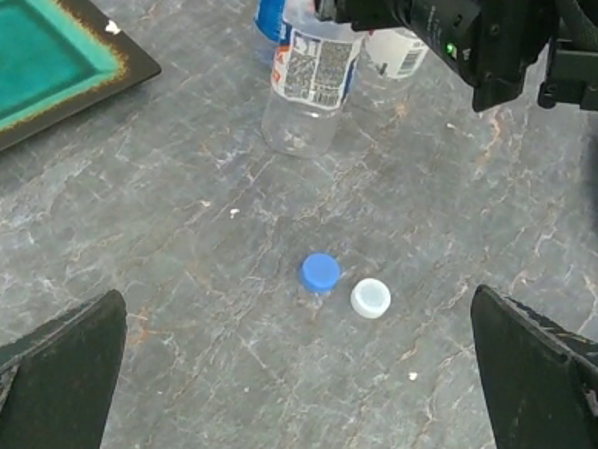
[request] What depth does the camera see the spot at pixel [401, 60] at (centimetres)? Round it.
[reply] approximately 56 centimetres
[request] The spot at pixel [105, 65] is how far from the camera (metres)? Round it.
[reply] approximately 0.55 metres
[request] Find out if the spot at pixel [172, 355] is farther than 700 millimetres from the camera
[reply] no
